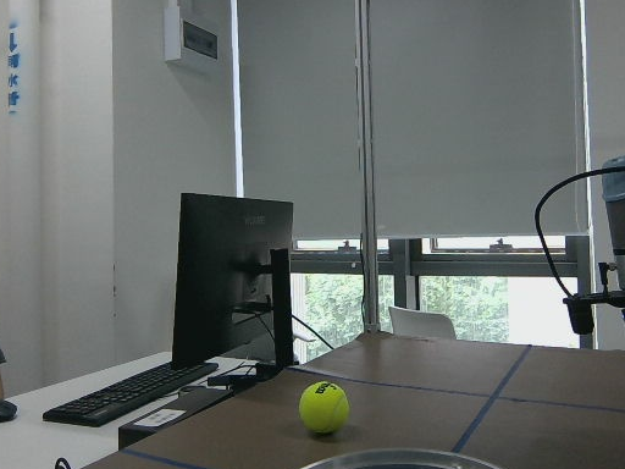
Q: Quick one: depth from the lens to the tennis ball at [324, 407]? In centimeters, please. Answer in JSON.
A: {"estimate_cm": 75.9}
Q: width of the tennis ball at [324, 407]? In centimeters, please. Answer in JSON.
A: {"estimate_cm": 6.6}
